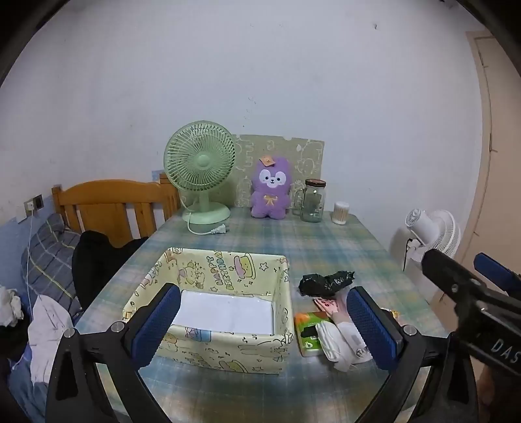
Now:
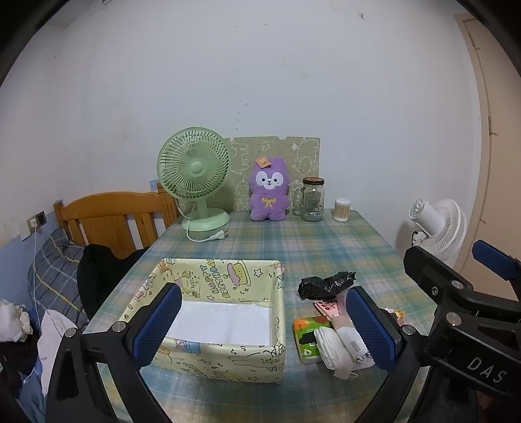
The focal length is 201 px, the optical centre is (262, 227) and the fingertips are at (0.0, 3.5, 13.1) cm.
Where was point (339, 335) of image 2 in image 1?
[339, 329]
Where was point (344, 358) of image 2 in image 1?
[344, 351]
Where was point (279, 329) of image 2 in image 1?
[288, 319]
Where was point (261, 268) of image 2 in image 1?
[267, 262]
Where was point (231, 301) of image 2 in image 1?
[233, 293]
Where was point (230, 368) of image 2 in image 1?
[237, 357]
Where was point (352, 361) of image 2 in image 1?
[352, 353]
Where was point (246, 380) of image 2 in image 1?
[250, 370]
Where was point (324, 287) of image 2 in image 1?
[324, 284]
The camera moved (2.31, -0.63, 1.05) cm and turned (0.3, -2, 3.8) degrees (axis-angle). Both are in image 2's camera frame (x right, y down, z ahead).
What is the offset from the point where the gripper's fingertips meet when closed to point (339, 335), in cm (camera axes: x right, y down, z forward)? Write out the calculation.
Match in image 1: (339, 329)
Lens distortion: too large to triangulate
Estimated depth ≈ 22.1 cm
Right of the camera ≈ 10.0 cm
Down from the camera ≈ 14.0 cm
From the fingertips = (right, down, depth) − fingertips = (10.0, 14.0, 22.1) − (0.0, 3.5, 13.1) = (10.0, 10.5, 9.0) cm
Would closing now pinch that exact spot? no
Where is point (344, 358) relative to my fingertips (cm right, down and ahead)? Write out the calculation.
Match in image 1: (344, 351)
Lens distortion: too large to triangulate
Estimated depth ≈ 18.2 cm
Right of the camera ≈ 9.4 cm
Down from the camera ≈ 15.2 cm
From the fingertips = (right, down, depth) − fingertips = (9.4, 15.2, 18.2) − (0.0, 3.5, 13.1) = (9.4, 11.7, 5.1) cm
Would closing now pinch that exact spot? no
